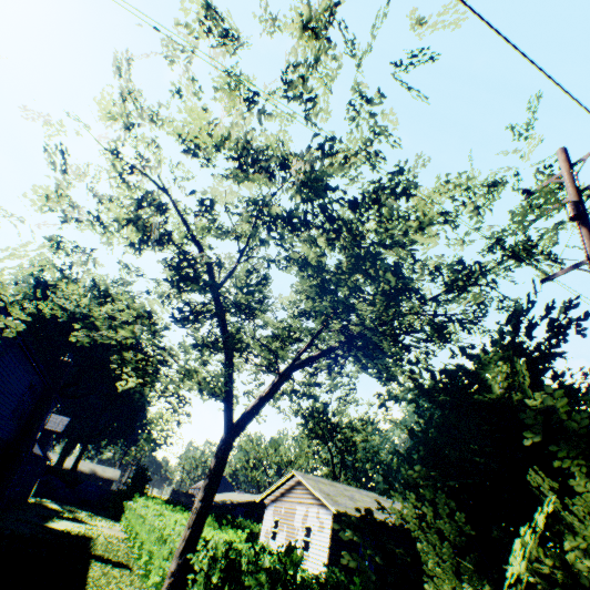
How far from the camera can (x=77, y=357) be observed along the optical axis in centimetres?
5375

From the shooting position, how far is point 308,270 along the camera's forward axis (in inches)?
283

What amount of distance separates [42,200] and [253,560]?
932 centimetres

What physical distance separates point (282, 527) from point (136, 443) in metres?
59.8

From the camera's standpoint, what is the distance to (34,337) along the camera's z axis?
164 ft

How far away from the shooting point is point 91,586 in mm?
10639

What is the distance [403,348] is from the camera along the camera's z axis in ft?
46.8

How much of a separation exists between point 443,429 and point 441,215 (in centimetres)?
809

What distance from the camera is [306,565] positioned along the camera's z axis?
20.2m

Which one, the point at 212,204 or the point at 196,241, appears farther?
the point at 196,241

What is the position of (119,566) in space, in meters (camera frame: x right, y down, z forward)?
(-7.33, 11.32, 13.86)

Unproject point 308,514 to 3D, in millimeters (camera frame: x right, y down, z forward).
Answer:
(888, 14185, 22135)

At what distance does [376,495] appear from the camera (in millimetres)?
26741

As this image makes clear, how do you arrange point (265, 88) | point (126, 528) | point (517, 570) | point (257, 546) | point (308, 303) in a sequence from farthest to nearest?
point (126, 528)
point (308, 303)
point (257, 546)
point (265, 88)
point (517, 570)

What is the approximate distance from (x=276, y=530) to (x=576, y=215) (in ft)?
87.9

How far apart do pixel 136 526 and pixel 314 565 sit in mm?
10752

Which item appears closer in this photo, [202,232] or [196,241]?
[202,232]

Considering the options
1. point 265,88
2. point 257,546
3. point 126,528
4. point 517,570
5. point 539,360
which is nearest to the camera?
point 517,570

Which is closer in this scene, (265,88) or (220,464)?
(265,88)

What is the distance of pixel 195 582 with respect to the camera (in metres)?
8.17

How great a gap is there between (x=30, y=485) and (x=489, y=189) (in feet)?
119

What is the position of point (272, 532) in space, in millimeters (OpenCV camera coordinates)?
(-1701, 17781, 25368)

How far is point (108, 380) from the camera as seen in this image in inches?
2326
